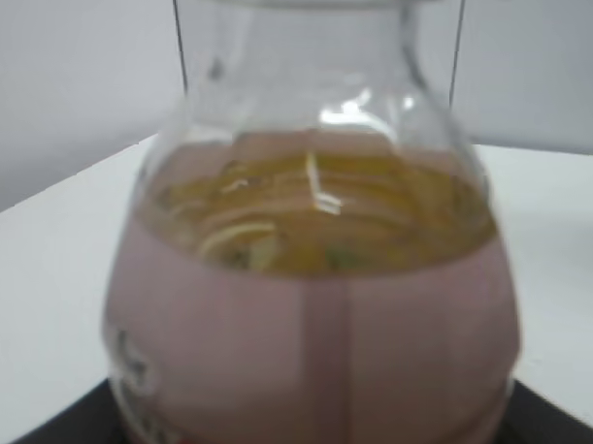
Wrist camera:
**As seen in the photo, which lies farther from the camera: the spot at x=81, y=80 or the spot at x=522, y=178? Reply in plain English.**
The spot at x=81, y=80 is deeper.

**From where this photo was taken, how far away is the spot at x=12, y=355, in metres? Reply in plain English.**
The spot at x=12, y=355 sits about 0.253 metres away.

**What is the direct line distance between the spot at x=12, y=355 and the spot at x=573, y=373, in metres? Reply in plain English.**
That's roughly 0.280 metres.

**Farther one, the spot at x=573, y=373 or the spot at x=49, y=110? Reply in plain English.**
I think the spot at x=49, y=110.

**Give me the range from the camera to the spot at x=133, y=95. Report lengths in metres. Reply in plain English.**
Close to 0.534 metres.

